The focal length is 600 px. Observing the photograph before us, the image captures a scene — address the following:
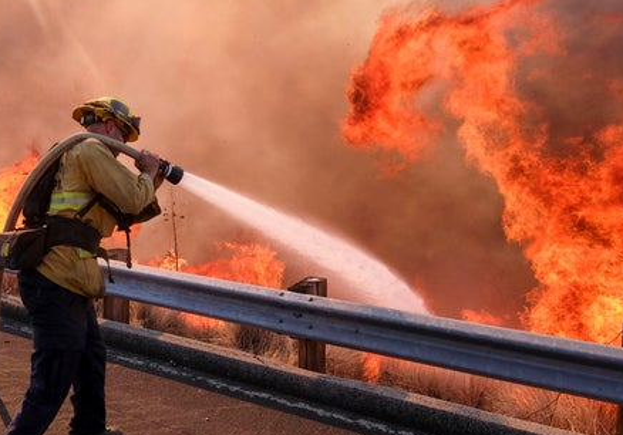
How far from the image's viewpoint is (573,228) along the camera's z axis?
11.3 m

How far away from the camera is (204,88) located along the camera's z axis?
24.0 metres

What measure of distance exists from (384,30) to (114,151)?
14.0 metres

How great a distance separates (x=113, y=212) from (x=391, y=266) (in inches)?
666

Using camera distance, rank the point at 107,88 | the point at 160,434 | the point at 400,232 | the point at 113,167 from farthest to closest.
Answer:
the point at 107,88 > the point at 400,232 > the point at 160,434 > the point at 113,167

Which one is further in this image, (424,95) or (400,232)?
(400,232)

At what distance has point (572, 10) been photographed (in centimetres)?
1558

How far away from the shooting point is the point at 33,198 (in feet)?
10.3

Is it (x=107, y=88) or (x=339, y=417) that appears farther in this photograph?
(x=107, y=88)

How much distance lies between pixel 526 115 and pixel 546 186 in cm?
320

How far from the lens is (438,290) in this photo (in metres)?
18.7

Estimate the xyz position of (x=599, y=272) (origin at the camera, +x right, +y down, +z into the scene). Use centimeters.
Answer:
(520, 99, 1042)

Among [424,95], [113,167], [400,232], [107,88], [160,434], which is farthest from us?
[107,88]

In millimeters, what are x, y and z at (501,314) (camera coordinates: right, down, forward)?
(5556, 2850, 17093)

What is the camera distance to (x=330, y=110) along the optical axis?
855 inches

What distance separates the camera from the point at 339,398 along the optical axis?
3.85 m

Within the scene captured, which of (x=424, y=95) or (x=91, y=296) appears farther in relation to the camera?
(x=424, y=95)

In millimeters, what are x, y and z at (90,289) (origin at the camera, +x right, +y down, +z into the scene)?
(-1079, 355, 3058)

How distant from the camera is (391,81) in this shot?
15693mm

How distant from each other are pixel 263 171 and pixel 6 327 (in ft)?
55.9

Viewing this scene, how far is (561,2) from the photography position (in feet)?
51.6

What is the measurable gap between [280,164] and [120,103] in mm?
18868

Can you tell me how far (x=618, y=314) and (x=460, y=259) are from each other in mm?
9245
